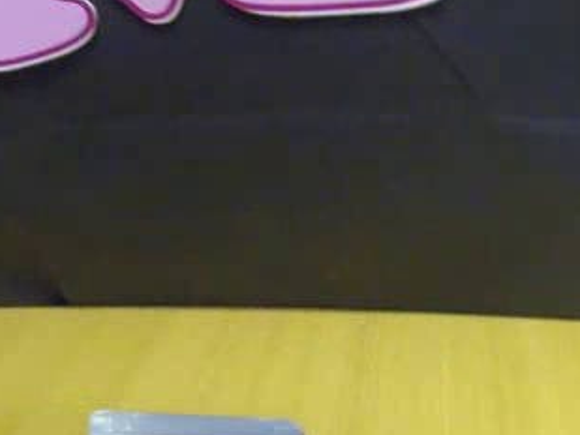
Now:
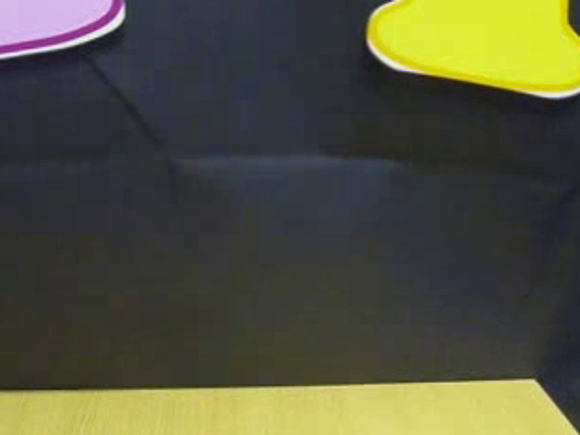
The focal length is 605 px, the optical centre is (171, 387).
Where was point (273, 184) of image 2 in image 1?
[569, 144]
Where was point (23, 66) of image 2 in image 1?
[353, 23]
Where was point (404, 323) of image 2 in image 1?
out of view
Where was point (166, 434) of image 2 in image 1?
[457, 362]
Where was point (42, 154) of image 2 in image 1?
[368, 101]
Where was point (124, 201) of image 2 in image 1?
[440, 148]
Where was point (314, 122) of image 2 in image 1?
out of view
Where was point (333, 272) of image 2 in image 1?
out of view
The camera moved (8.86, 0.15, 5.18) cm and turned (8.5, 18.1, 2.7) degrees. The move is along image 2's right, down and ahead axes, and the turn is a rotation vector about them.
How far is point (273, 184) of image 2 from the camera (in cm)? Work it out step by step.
Same point in image 1: (569, 144)
Lens distortion: too large to triangulate
Depth: about 38.1 cm
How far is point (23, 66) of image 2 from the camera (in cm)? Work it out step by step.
Same point in image 1: (353, 23)
Lens distortion: too large to triangulate
Depth: about 31.8 cm
